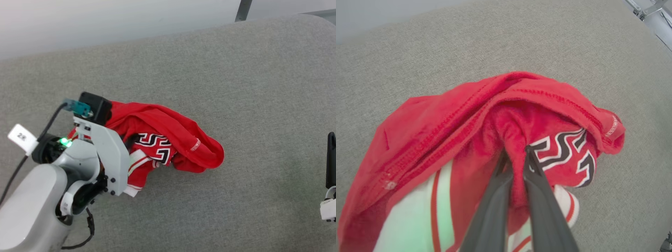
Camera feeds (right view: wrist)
Operator: distance the spot at column 649, row 117 and the spot at column 441, row 38
(Unit: inches)
Robot: 13.5 inches
Operator: How far is the spot at column 339, row 114 from where the picture was taken in inches?
Robot: 7.4 inches
Operator: Relative to the camera, is the spot at column 662, row 221 nearer than the spot at column 649, row 67? Write 1 for yes and 0 for no.
Robot: 1
Operator: How far away from the viewer does the spot at column 649, row 117 sit in inches?
Robot: 10.2 inches
Operator: Let me know the depth of the spot at column 657, row 203. (Unit: inches)
Robot: 8.6 inches
Operator: Which one is farther, camera-wise: the spot at column 607, row 10 or the spot at column 441, row 38?
Robot: the spot at column 607, row 10
